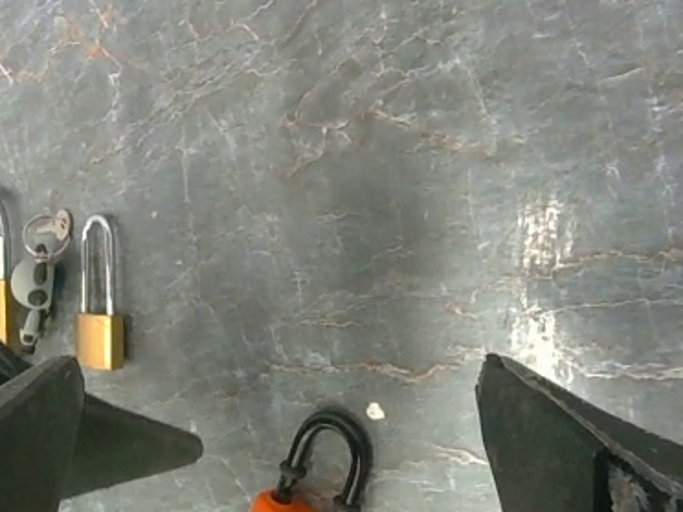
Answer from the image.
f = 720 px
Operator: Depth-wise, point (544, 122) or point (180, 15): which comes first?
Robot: point (544, 122)
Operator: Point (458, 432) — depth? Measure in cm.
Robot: 23.5
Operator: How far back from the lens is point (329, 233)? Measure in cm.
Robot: 26.0
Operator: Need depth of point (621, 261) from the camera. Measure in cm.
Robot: 20.3
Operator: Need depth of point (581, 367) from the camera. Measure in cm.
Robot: 21.0
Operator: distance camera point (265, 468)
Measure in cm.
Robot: 28.7
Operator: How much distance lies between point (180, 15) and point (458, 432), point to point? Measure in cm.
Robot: 20.0
